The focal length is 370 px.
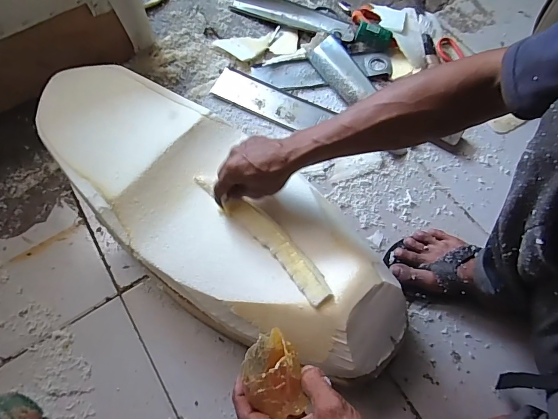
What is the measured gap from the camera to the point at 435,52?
810mm

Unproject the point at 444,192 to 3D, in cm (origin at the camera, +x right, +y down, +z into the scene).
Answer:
(31.0, -3.1, 68.9)

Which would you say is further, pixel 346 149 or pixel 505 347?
pixel 505 347

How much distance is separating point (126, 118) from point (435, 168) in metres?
0.575

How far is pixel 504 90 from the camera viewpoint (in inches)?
13.87

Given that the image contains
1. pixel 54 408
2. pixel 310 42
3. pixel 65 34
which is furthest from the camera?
pixel 310 42

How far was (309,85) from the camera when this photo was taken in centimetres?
78.9

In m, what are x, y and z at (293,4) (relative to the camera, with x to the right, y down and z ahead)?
(0.033, -0.485, 0.870)

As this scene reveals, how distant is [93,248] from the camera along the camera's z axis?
25.44 inches

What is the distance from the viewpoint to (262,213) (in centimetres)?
53.6

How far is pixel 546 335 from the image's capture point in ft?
1.458

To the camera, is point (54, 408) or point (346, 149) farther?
point (54, 408)

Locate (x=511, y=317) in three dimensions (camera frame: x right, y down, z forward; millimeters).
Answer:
(366, 170, 578)

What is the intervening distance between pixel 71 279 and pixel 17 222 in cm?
16.2

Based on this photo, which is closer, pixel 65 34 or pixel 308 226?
pixel 308 226

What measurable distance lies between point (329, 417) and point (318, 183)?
44.8 cm

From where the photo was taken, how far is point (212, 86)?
2.600 ft

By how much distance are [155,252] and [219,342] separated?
0.179 metres

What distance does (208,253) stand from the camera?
0.536 meters

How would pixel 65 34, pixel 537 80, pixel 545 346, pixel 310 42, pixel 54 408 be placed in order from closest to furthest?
pixel 537 80, pixel 545 346, pixel 54 408, pixel 65 34, pixel 310 42

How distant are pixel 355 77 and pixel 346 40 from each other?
0.123 m

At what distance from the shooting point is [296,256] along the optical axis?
0.488m

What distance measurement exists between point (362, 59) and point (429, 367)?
24.59 inches
